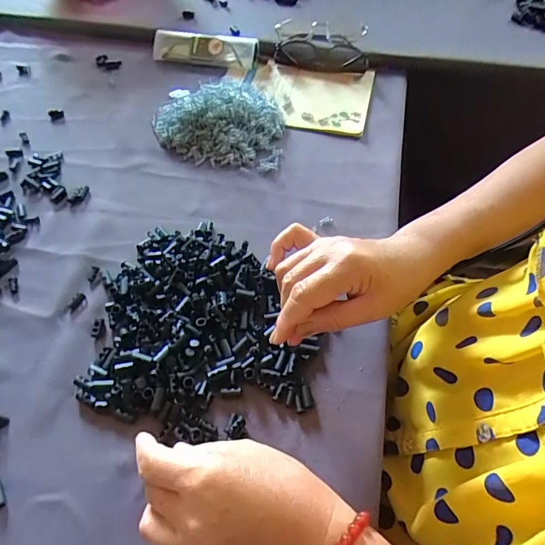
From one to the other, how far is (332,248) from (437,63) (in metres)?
0.462

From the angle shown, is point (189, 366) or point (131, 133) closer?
point (189, 366)

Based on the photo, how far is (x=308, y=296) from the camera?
29.5 centimetres

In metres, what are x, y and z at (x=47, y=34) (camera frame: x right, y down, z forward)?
(-0.364, -0.385, 0.672)

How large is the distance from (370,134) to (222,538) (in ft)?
1.542

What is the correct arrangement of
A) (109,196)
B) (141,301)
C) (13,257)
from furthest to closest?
1. (109,196)
2. (13,257)
3. (141,301)

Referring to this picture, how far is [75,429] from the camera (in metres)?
0.343

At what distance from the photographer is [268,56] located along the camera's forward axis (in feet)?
2.029

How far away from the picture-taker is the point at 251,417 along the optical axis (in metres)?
0.341

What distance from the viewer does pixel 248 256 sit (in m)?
0.418

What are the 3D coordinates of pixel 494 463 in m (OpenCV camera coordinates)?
(0.152, 0.131, 0.276)

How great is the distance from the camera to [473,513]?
26.4 cm

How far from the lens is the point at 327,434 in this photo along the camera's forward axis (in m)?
0.334

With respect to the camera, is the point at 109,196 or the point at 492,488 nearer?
the point at 492,488

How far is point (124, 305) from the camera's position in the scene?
0.389 m

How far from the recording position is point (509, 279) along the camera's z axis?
336mm

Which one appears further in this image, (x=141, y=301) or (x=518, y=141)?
(x=518, y=141)

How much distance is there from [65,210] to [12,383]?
0.658ft

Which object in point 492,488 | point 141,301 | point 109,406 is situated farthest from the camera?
point 141,301

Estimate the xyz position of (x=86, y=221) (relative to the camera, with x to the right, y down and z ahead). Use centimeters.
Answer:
(-20.8, -5.7, 46.1)

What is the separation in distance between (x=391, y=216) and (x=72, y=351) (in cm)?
35.6

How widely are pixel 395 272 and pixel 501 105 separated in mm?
534

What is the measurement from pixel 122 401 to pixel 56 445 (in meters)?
0.062
